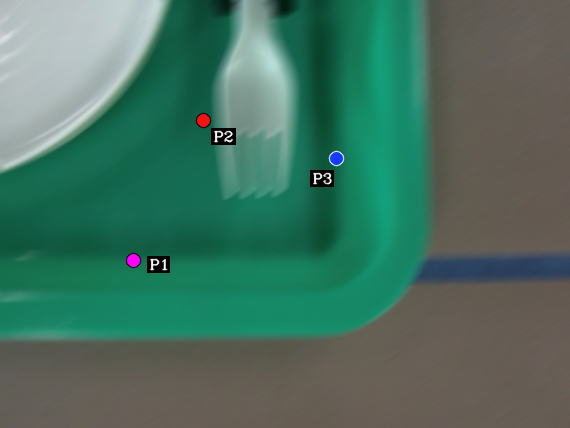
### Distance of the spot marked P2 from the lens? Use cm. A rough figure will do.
roughly 18 cm

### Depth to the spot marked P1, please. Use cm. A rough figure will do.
roughly 17 cm

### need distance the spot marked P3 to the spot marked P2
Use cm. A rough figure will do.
roughly 6 cm

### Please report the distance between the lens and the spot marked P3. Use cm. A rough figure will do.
roughly 18 cm

